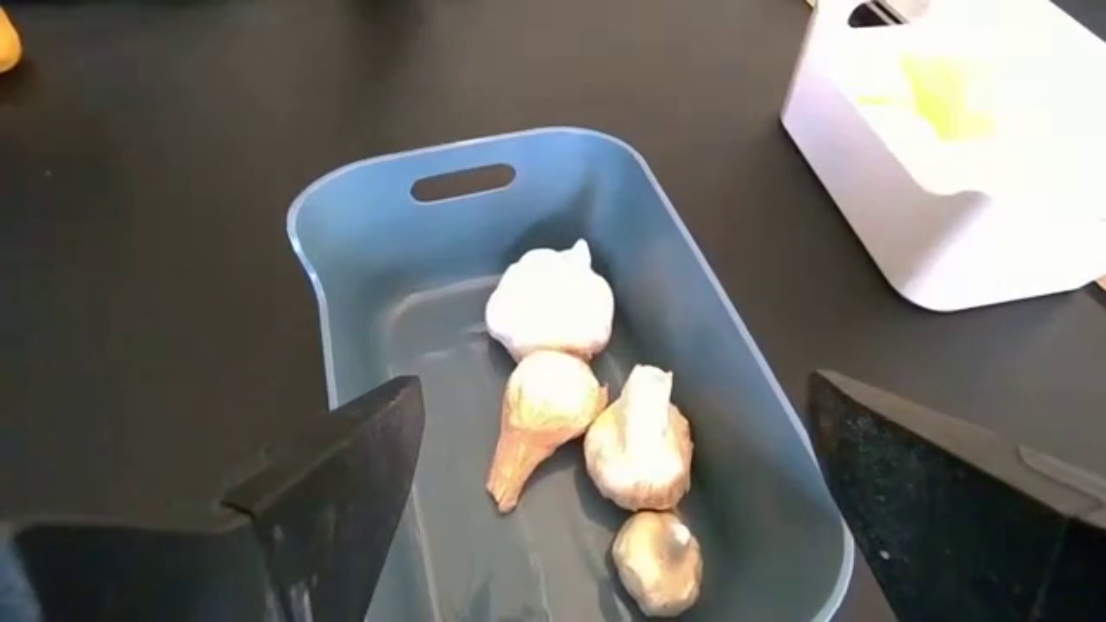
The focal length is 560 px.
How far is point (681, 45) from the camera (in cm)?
43.7
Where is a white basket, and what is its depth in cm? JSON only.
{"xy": [977, 213], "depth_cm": 24.5}
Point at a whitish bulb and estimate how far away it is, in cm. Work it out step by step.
Location: (550, 303)
Edge pixels: (487, 302), (612, 299)
Span in pixels = sqrt((612 - 487)**2 + (302 - 299)**2) = 125 px
Real span ~ 5.6 cm
Distance = focal length * real span / span in pixels = 560 * 5.6 / 125 = 25.1 cm
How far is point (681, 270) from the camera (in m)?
0.22
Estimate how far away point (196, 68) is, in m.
0.39
